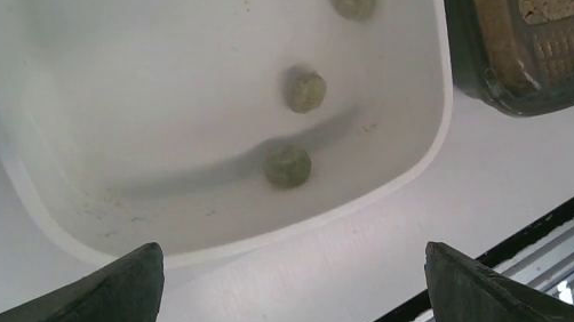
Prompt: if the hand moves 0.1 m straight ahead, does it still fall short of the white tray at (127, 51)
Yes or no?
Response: yes

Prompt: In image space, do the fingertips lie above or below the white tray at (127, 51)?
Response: below

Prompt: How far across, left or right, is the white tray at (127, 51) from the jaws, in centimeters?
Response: left: 11.1 cm

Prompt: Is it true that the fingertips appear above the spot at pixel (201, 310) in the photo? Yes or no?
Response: yes

